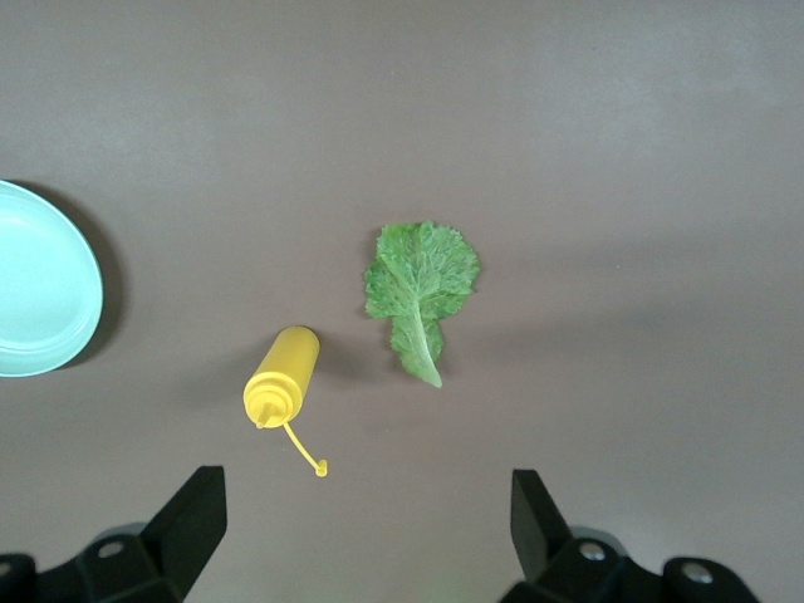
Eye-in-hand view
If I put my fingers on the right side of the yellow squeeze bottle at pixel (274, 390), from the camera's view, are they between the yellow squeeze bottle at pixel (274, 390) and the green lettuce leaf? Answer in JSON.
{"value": "yes"}

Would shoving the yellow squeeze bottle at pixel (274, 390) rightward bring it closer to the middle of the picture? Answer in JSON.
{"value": "yes"}

